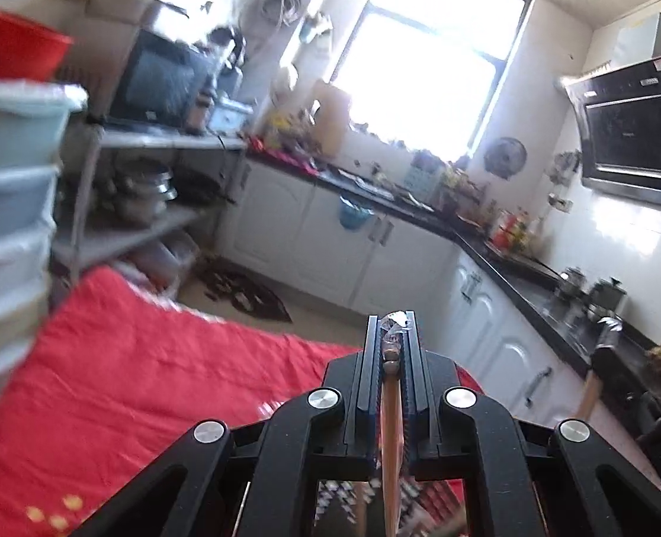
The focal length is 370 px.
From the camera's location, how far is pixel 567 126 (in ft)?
6.578

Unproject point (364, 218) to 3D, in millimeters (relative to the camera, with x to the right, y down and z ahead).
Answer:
(172, -256, 1843)

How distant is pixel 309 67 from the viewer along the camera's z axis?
7.136ft

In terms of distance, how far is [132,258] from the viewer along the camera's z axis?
4.404ft

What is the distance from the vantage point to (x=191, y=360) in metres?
0.520

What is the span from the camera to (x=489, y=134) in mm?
2197

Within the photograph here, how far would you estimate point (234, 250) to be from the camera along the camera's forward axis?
2.044 meters

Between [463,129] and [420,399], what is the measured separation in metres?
2.586

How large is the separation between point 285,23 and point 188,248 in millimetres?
1400

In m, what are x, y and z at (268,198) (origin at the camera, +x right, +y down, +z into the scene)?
(-0.338, -0.373, 1.926)

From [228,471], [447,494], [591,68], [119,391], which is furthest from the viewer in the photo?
[591,68]

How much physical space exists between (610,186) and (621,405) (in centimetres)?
172.3

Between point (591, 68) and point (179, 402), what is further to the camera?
point (591, 68)

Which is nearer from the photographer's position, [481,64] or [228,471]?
[228,471]

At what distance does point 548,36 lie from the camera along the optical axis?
1.937m

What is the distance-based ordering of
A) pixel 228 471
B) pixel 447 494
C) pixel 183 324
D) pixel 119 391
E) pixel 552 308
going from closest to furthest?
pixel 228 471 → pixel 447 494 → pixel 119 391 → pixel 183 324 → pixel 552 308

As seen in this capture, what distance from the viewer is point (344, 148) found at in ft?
7.728

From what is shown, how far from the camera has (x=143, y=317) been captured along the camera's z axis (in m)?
0.549

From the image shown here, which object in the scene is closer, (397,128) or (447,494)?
(447,494)

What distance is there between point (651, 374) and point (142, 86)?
163.1 cm

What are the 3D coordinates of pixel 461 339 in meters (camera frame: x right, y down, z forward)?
(0.535, 0.303, 1.435)

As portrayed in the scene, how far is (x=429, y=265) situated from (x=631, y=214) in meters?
1.102

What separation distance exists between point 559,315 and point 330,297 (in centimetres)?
129.3
